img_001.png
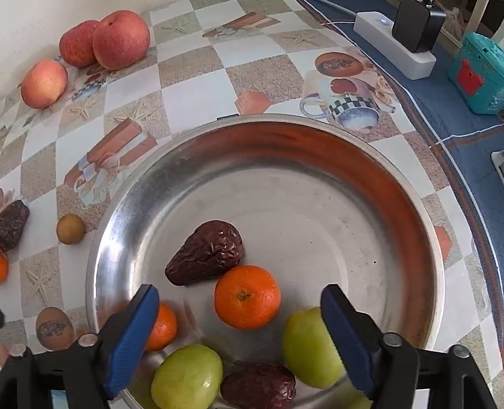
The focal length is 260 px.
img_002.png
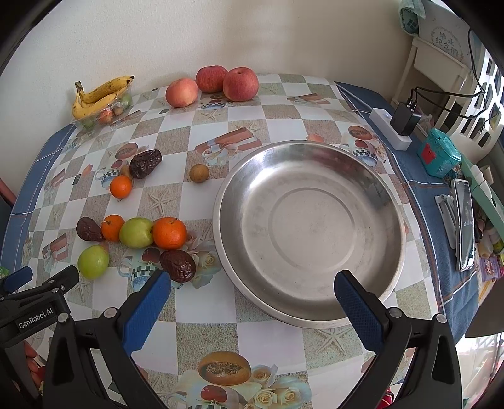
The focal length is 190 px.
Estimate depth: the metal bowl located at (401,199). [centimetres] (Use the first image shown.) 15.3 cm
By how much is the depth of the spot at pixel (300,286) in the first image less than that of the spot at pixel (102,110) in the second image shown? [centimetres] 14.6 cm
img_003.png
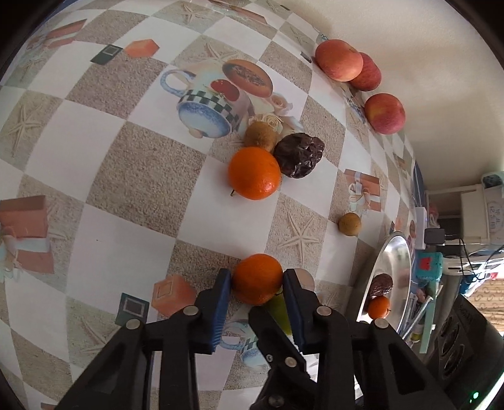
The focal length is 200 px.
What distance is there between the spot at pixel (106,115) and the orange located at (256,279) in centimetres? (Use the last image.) 14.8 cm
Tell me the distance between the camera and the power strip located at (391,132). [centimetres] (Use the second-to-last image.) 29.5 cm
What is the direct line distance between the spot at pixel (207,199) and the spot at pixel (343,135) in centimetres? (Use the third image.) 18.0 cm
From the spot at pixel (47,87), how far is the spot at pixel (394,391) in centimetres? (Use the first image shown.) 40.0 cm
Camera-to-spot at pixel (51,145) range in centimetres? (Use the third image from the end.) 22.0 cm
